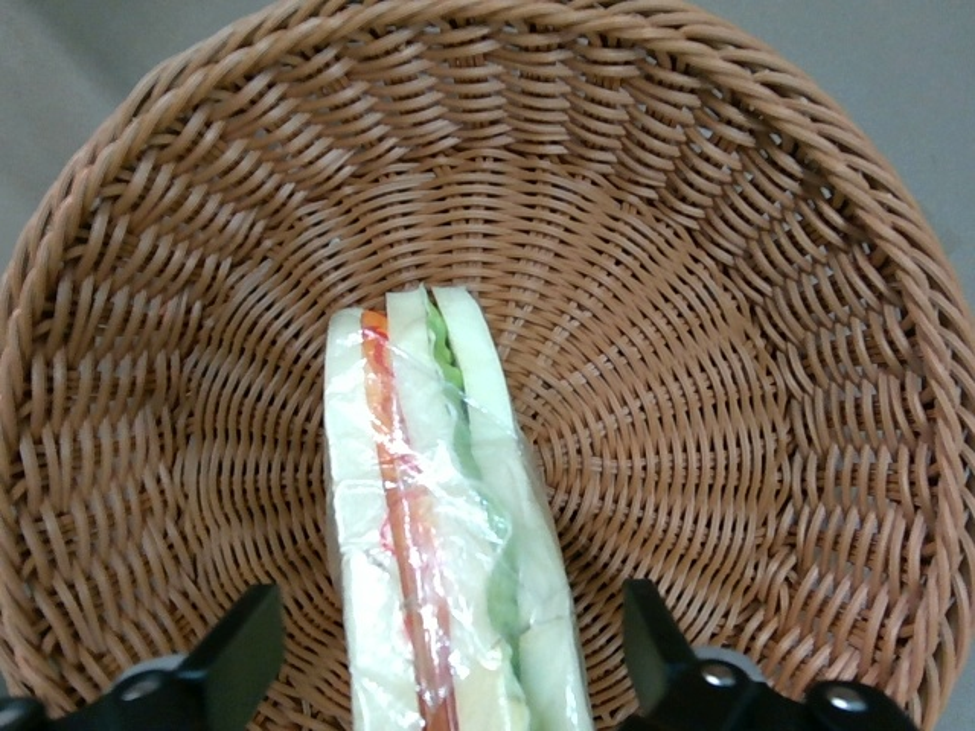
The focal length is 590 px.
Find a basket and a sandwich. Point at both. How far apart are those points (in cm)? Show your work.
Basket: at (732, 305), depth ≈ 20.7 cm
Sandwich: at (441, 503), depth ≈ 13.7 cm
Difference in the image plane ≈ 11.0 cm
Depth difference = 20.7 - 13.7 = 7.0 cm
Straight-line distance = sqrt(difference in the image plane^2 + depth difference^2) = sqrt(11.0^2 + 7.0^2) = 13.0 cm
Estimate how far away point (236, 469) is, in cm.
21.1
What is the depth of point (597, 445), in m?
0.21
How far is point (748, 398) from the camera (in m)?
0.21
